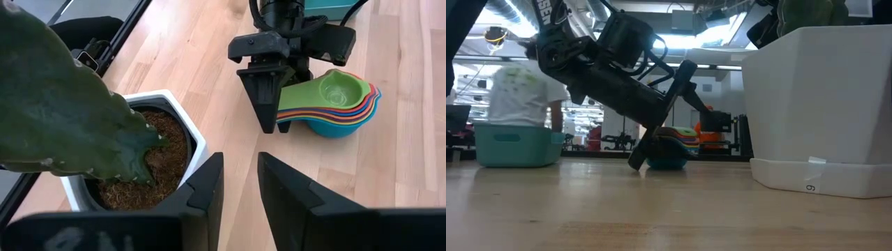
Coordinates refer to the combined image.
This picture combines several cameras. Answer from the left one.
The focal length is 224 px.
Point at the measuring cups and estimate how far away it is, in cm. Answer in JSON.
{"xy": [333, 104], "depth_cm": 27.4}
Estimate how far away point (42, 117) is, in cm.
9.6
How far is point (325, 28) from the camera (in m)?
0.263
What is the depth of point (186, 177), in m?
0.189
